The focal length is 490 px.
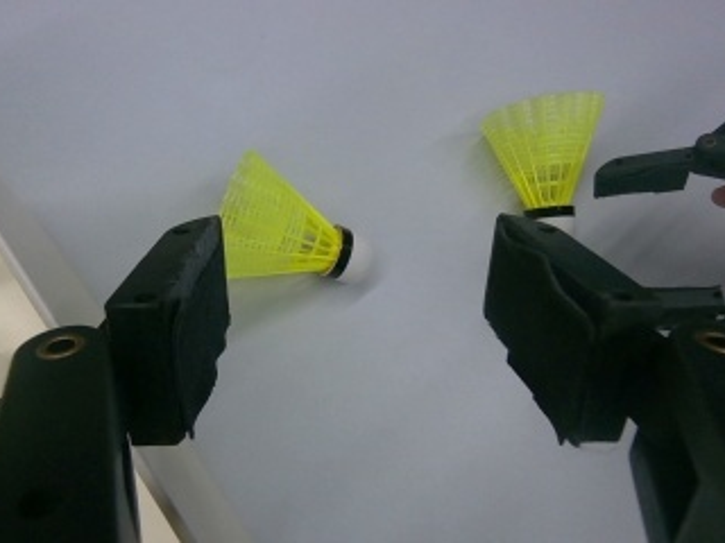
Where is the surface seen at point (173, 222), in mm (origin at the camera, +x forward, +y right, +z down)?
(252, -100, -26)

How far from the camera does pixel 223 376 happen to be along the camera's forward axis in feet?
0.770

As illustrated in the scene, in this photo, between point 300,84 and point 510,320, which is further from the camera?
point 300,84

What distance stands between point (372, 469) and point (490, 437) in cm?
6.4

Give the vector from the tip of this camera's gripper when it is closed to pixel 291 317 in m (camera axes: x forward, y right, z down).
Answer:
(0.143, -0.033, 0.028)

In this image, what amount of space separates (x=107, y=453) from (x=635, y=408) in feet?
0.245

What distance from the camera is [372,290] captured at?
10.48 inches

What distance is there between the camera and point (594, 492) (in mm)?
261

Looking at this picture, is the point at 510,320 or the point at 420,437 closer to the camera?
the point at 510,320

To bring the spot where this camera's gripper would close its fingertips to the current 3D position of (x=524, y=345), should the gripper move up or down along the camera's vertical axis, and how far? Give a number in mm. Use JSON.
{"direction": "down", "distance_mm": 18}

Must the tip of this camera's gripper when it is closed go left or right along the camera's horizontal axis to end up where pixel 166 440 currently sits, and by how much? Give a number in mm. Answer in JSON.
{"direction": "left", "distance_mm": 29}

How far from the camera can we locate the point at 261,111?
28.4 centimetres

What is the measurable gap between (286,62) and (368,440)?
0.737 ft

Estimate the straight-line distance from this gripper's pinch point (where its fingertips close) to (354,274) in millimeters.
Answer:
139

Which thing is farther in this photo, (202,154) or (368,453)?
(202,154)

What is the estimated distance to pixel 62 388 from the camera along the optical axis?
6.2cm

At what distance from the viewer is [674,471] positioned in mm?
67

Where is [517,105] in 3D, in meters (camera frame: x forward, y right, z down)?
(0.264, 0.081, -0.087)

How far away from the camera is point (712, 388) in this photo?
0.065m

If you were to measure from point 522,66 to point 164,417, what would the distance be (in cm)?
33.9

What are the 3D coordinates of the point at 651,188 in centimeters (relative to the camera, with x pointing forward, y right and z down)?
(25.3, 14.2, -4.1)

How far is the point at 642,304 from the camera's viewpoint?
2.98 inches

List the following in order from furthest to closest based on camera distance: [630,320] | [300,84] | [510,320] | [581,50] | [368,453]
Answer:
[581,50] → [300,84] → [368,453] → [510,320] → [630,320]

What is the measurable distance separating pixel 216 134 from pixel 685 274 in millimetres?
295

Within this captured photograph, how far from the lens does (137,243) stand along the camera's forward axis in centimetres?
24.4

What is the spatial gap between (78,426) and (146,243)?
20.7 cm

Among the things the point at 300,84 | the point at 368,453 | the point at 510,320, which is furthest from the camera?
the point at 300,84
